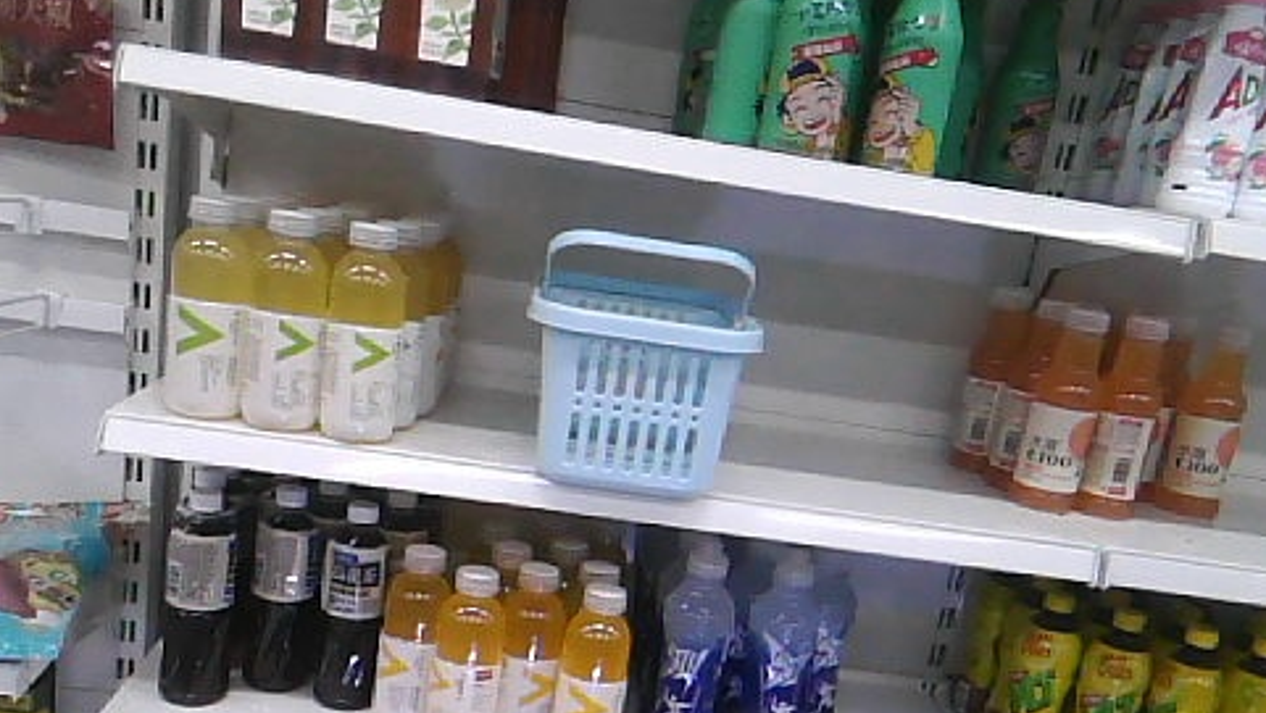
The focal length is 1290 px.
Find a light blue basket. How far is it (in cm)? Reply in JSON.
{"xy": [619, 409], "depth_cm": 108.0}
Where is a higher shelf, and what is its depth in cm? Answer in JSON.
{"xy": [880, 503], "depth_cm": 121.8}
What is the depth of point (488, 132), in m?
1.031
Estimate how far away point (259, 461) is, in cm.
111.1
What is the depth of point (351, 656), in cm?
128.0
